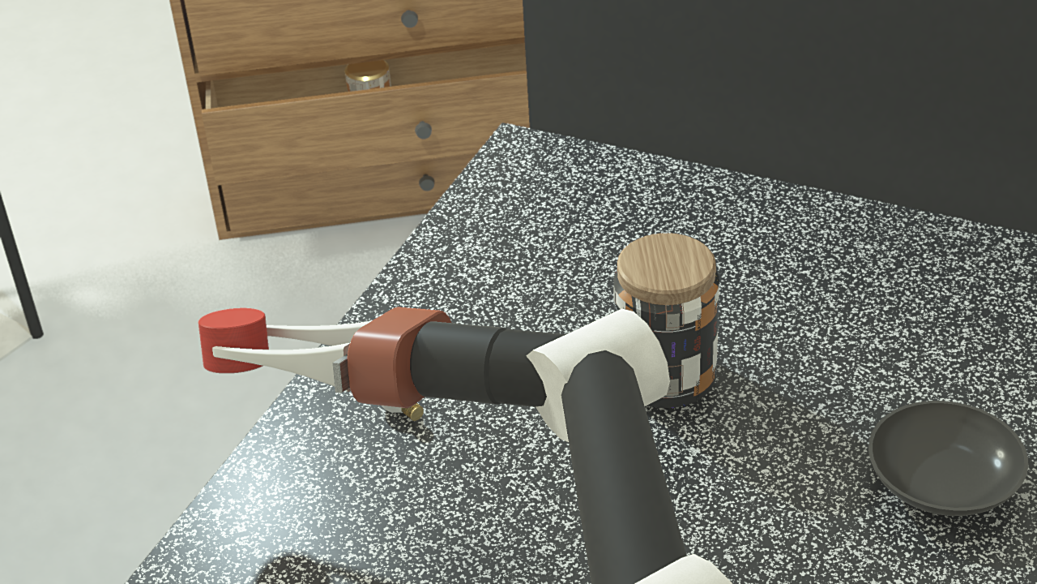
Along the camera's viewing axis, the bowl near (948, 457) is 1.30 m out.
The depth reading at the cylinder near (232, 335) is 1.23 m.
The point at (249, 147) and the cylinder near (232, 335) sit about 1.47 m from each other.
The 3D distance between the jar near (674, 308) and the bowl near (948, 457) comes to 0.25 m.
